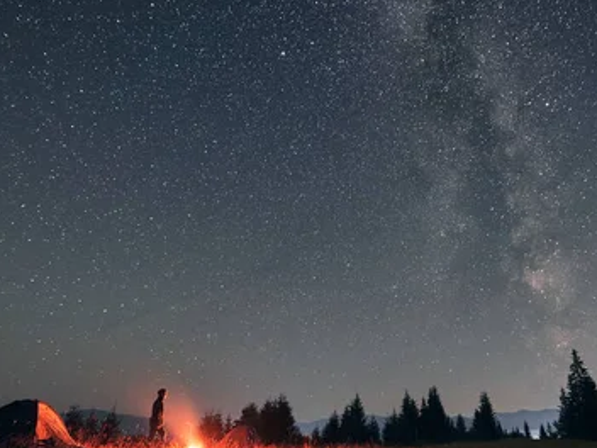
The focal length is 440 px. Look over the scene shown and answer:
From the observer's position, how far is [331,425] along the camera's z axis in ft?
244

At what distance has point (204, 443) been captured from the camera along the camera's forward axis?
1530 cm

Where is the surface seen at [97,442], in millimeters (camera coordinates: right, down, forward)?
(-5883, 6649, 13997)

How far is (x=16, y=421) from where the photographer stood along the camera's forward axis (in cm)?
1338

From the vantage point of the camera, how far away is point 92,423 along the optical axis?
26970 millimetres

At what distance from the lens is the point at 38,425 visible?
13.0m

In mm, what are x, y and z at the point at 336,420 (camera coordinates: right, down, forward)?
(7257, 34729, 75576)

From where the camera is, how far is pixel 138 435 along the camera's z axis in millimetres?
15600

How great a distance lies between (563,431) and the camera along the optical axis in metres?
61.5

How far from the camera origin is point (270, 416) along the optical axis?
62836mm

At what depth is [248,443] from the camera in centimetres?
1671
